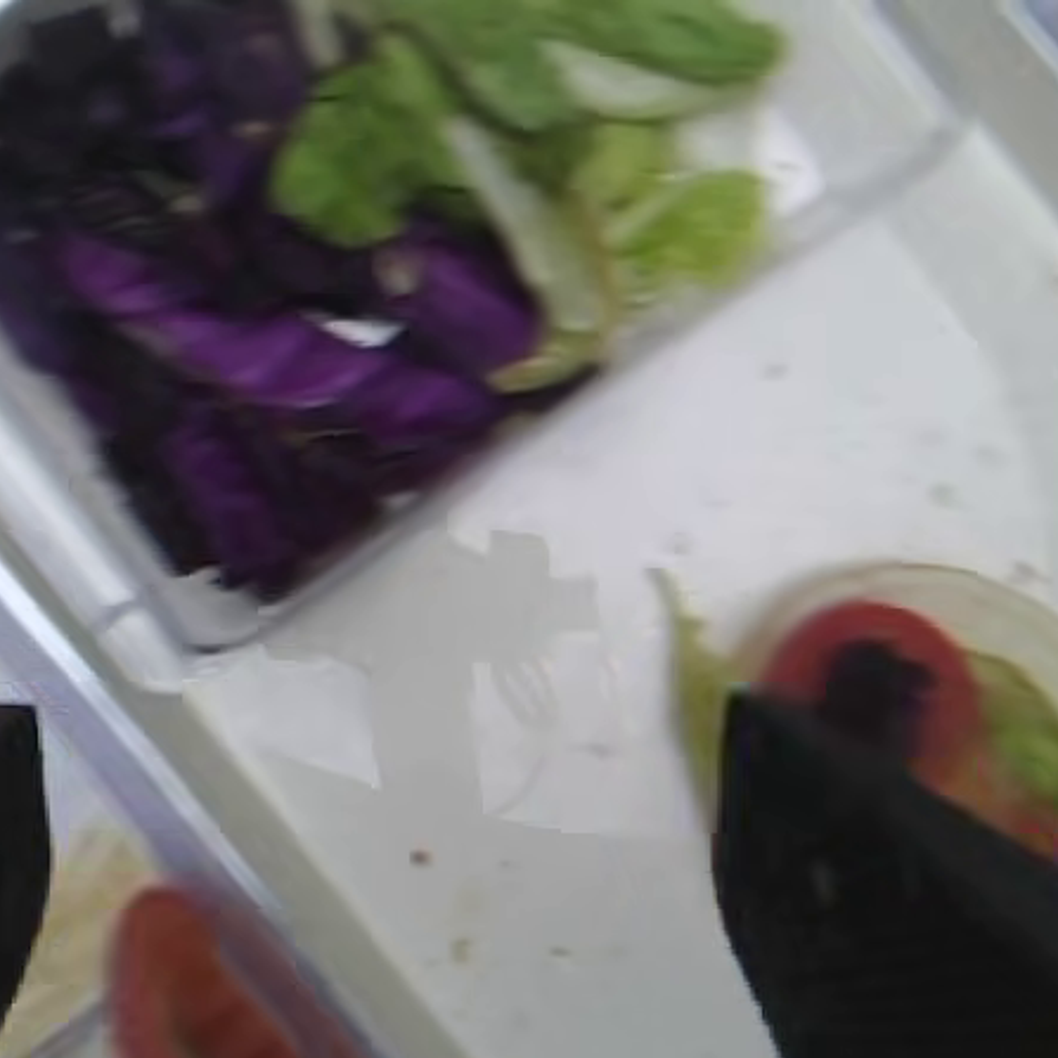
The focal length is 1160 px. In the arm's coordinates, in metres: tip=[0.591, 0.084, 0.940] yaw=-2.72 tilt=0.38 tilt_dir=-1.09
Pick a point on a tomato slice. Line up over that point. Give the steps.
Tomato slice: pixel (178, 1004)
Going straight down, the gripper lands at: (389, 636)
Error right in the picture ~ -0.045 m
Error up in the picture ~ -0.074 m
Picture right, in the arm's axes = (cos(yaw), sin(yaw)) = (cos(-2.72), sin(-2.72)) = (-0.912, -0.409)
Picture up, in the arm's axes = (-sin(yaw), cos(yaw)) = (0.409, -0.912)
Move = error right * picture right + error up * picture up = -0.045 * (-0.912, -0.409) + (-0.074) * (0.409, -0.912) = (0.011, 0.086) m
New position = tip + move = (0.591, 0.084) + (0.011, 0.086) = (0.602, 0.170) m
Distance to move = sqrt(0.011**2 + 0.086**2) = 0.087 m
Lined up already (within 0.02 m)? 0.087 >= 0.02, so no
